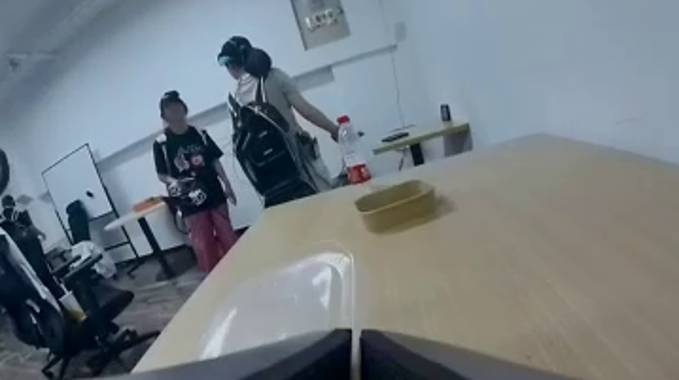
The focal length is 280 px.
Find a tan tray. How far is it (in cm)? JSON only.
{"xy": [401, 203], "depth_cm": 55.3}
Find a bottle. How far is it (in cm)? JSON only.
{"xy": [347, 138], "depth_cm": 78.1}
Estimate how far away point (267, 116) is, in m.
1.417
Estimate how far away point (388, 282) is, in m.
0.393
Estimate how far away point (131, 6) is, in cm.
245.9
